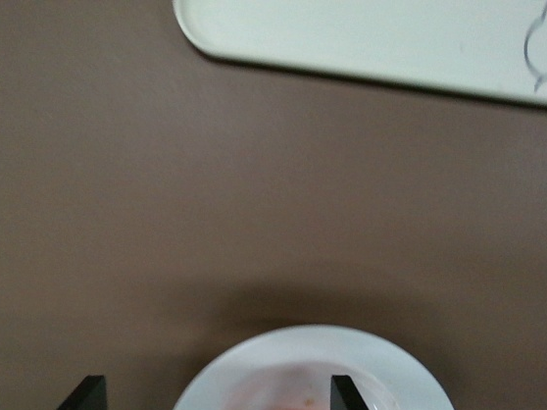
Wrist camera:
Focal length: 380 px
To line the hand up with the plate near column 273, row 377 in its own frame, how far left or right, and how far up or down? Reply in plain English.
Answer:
Move the gripper 33 mm right and 53 mm down.
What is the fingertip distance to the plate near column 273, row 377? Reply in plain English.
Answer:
The plate near column 273, row 377 is 135 mm away.
